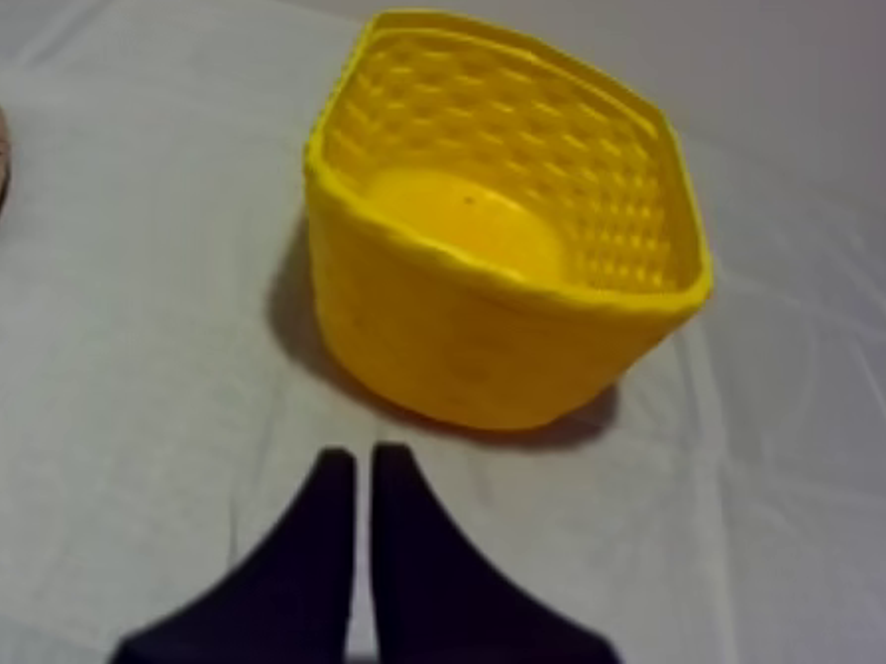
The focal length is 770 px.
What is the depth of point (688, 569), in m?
0.326
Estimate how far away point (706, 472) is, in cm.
37.2
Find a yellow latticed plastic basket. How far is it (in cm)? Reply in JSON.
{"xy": [508, 240], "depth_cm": 45.9}
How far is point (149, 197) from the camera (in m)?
0.401
